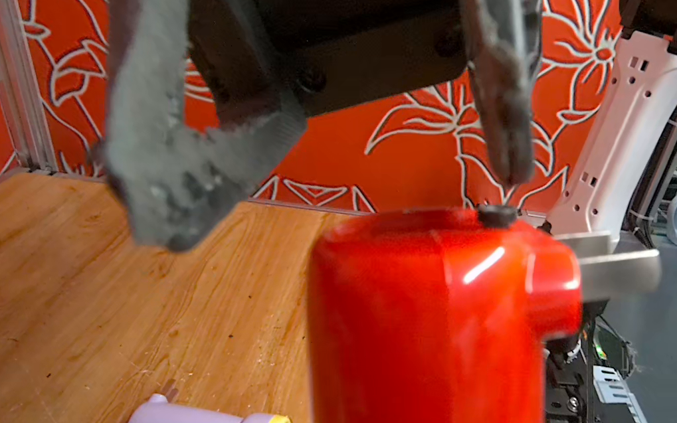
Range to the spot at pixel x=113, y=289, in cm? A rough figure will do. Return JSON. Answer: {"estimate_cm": 57}
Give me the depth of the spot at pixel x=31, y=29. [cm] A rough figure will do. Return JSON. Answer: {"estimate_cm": 75}
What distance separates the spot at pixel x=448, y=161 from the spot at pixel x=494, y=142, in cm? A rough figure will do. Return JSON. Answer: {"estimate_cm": 72}
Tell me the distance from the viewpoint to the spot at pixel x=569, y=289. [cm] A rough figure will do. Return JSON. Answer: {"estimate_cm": 6}
